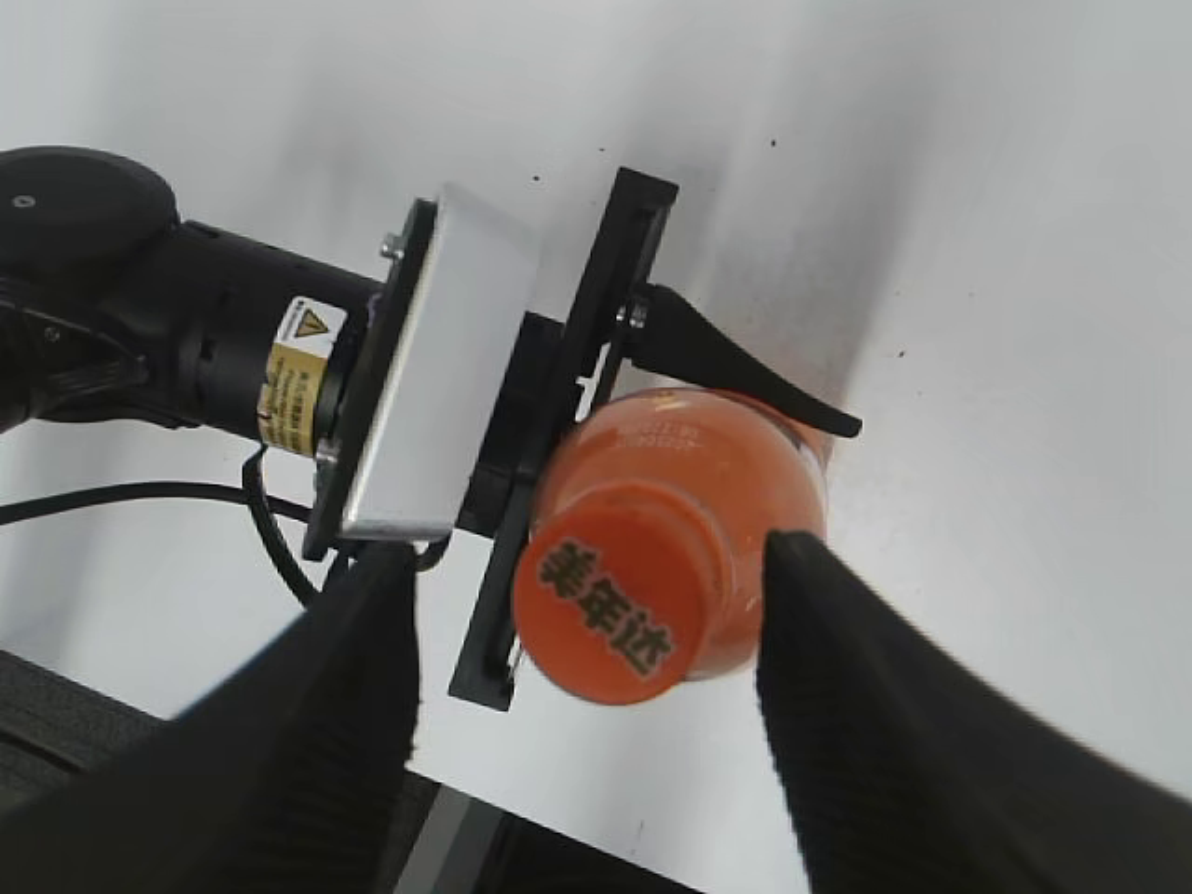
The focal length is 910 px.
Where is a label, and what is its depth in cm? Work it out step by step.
Position in the image: (311, 325)
Edges: (280, 447), (316, 300)
Span in the image = √((316 - 280)² + (447 - 300)²) = 151 px
True span ≈ 4.3 cm
Distance = focal length × true span / span in the image = 910 × 4.3 / 151 = 25.9 cm
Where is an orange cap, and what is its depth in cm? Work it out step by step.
Position in the image: (619, 578)
Edges: (576, 694), (656, 485)
Span in the image = √((656 - 576)² + (694 - 485)²) = 224 px
True span ≈ 3.3 cm
Distance = focal length × true span / span in the image = 910 × 3.3 / 224 = 13.4 cm
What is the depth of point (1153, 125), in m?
0.319
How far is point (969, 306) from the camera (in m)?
0.340
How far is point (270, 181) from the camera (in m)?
0.413
